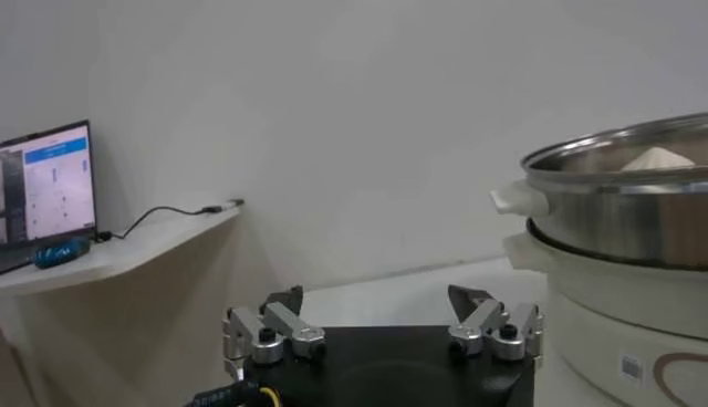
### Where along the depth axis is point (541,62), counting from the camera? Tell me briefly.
62.2 cm from the camera.

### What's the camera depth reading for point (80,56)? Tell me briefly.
Depth: 73.4 cm.

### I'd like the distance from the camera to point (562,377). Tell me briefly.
37.3 cm, roughly.

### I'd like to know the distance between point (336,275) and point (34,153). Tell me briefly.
Somewhere around 70.3 cm.

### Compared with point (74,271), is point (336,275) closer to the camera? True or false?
False.

